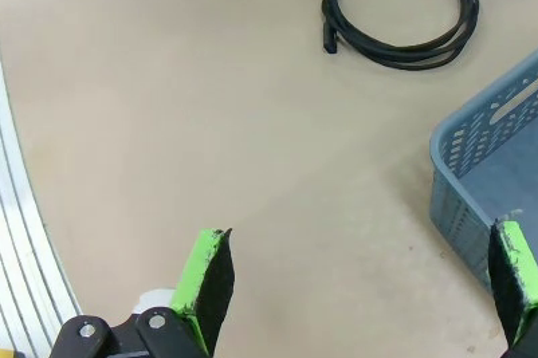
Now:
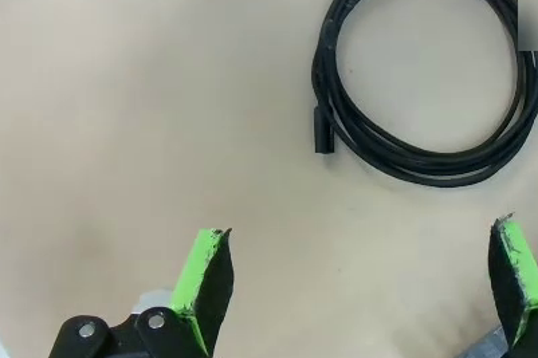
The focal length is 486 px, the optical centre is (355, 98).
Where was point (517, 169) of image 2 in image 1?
[469, 60]
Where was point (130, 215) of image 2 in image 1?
[186, 102]
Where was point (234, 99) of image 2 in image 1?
[269, 28]
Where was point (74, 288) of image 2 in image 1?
[129, 161]
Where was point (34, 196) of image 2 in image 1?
[109, 99]
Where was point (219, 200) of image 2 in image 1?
[255, 86]
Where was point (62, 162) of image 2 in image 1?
[138, 75]
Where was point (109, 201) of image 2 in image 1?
[171, 95]
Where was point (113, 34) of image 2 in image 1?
out of view
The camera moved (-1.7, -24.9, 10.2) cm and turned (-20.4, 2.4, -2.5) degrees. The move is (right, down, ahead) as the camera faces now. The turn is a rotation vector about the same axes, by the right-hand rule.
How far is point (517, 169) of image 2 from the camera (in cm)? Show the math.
Same point in image 1: (469, 60)
Lens distortion: too large to triangulate
Depth ≈ 33.4 cm
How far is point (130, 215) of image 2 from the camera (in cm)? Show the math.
Same point in image 1: (186, 102)
Lens distortion: too large to triangulate
Depth ≈ 32.3 cm
